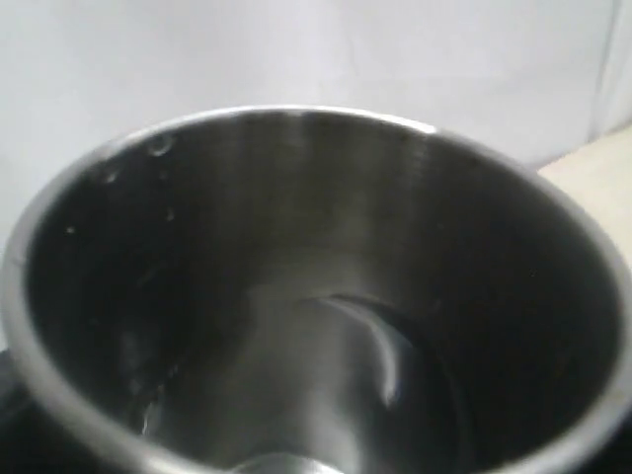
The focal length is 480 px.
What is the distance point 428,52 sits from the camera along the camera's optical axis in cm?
45.4

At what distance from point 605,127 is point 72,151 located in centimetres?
67.1

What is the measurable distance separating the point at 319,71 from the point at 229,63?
8.0cm

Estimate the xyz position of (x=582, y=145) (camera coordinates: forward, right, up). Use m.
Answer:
(0.667, 0.364, 0.094)

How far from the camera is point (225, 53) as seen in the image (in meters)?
0.341

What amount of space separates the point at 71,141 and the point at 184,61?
0.088 m

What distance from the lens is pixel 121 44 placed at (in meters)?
0.300

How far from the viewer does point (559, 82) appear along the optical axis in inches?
22.96

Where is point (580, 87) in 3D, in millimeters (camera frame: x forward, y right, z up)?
(609, 329, 158)

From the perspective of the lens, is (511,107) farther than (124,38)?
Yes

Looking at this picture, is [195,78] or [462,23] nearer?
[195,78]

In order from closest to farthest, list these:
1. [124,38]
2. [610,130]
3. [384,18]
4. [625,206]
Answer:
1. [124,38]
2. [384,18]
3. [625,206]
4. [610,130]

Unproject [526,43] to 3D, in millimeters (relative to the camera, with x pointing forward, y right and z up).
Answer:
(524, 226, 182)

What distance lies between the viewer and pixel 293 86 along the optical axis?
0.383 m

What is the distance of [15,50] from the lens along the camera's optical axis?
0.269m

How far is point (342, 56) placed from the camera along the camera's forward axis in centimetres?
40.1

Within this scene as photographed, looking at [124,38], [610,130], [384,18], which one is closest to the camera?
[124,38]

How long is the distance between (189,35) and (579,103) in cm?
51.4

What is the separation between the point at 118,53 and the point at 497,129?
0.415 m

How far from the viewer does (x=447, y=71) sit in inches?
18.79

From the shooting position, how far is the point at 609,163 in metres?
0.608

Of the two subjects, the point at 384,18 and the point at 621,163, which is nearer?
the point at 384,18

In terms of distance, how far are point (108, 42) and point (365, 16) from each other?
0.675 ft
